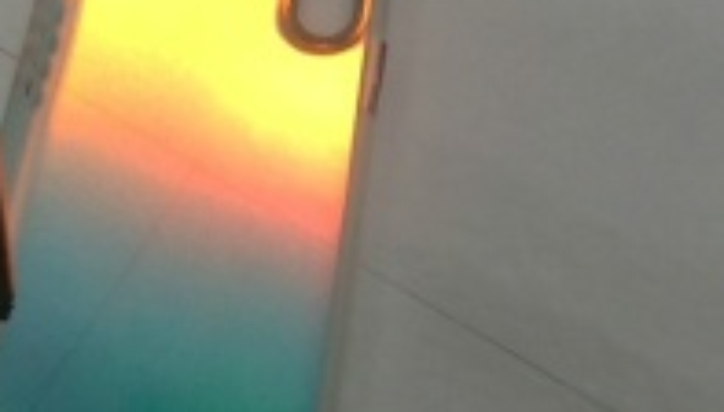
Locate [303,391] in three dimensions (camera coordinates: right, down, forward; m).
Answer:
(-0.011, 0.034, 0.154)

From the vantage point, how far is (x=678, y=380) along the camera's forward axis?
0.506 ft

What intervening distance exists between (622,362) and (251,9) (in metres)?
0.102

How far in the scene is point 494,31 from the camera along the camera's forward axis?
0.555 ft

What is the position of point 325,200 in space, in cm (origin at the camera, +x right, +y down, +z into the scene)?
(-0.8, -0.1, 16.2)

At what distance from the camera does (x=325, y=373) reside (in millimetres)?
155

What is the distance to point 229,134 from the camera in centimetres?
16.5

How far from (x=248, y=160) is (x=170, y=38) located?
0.033 m

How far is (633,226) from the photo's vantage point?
0.526 feet

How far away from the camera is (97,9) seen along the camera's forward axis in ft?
0.561

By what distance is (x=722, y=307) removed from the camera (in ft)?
0.515

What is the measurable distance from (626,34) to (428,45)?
41mm

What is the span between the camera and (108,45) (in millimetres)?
169

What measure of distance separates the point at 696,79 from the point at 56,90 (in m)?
0.134

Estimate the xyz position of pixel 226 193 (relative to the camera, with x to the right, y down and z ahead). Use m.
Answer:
(-0.028, -0.003, 0.162)

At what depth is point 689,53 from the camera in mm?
168

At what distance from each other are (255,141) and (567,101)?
64mm
